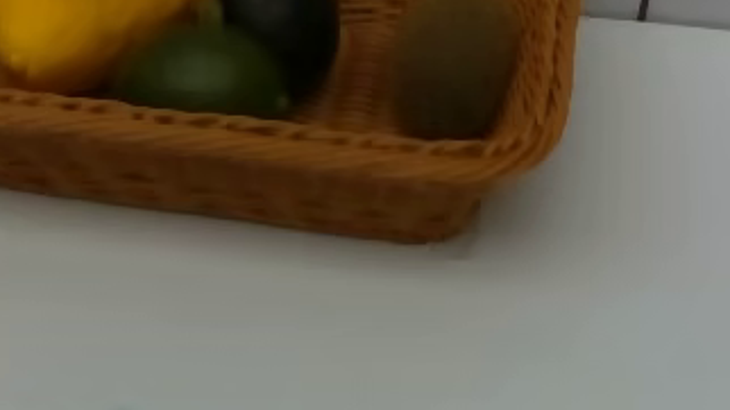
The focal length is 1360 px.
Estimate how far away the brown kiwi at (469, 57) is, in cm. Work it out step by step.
True size: about 5.0 cm
Opposite edges: (395, 57), (515, 57)
Size in pixels = 515 - 395 = 120 px
Depth = focal length * true size / size in pixels = 1360 * 5.0 / 120 = 56.7 cm
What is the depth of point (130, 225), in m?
0.560
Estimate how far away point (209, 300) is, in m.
0.531
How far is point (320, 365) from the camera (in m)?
0.508
